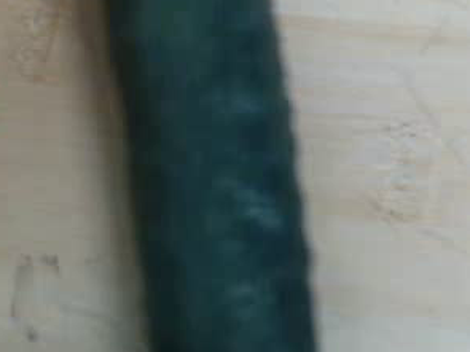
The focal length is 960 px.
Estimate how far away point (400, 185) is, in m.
0.23
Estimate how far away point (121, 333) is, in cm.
23.0
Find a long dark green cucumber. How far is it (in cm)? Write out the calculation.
Pixel: (190, 24)
Edge pixels: (139, 237), (302, 214)
Size in pixels = √((302 - 139)² + (237 - 214)²) = 165 px
Physical size ≈ 3.6 cm
Depth = focal length × physical size / size in pixels = 960 × 3.6 / 165 = 20.9 cm
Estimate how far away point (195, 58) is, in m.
0.21
